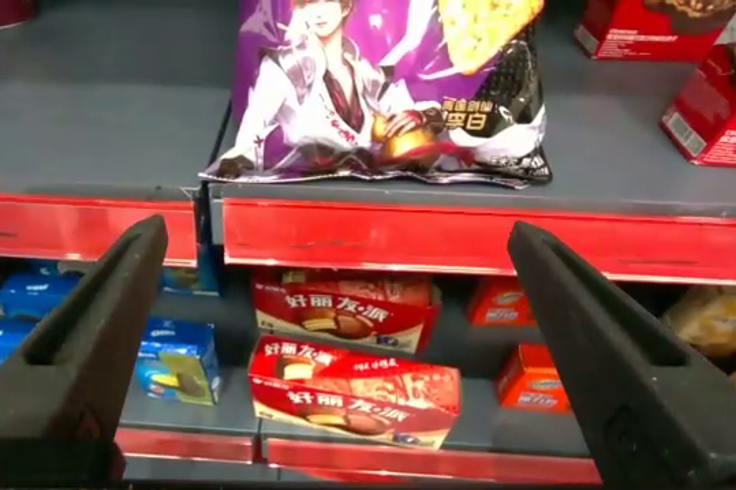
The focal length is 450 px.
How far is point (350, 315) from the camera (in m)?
0.57
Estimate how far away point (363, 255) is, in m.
0.25
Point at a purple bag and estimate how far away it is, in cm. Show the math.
Location: (388, 89)
Edges: (232, 94), (541, 94)
Size in pixels = 541 - 232 = 309 px
Actual size: about 15.6 cm
Distance = focal length * actual size / size in pixels = 450 * 15.6 / 309 = 22.7 cm
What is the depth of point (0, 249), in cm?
26.4
